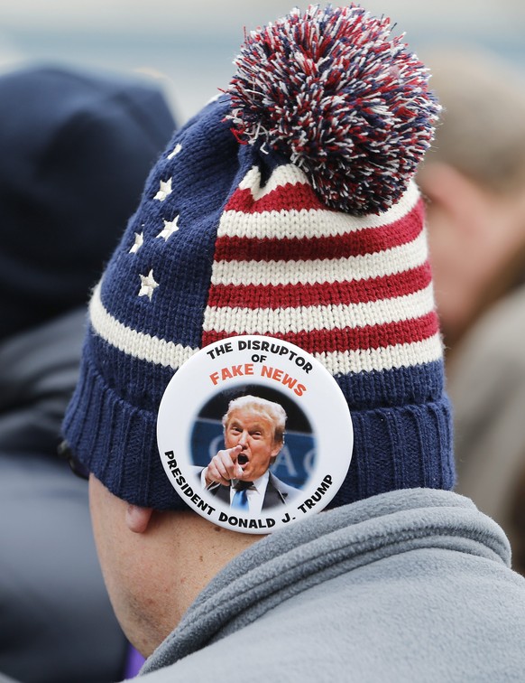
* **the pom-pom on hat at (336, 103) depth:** 0.680 m
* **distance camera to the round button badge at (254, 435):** 0.686 m
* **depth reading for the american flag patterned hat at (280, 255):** 0.694 m
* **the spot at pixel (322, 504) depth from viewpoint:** 0.688 m
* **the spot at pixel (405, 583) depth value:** 0.647 m
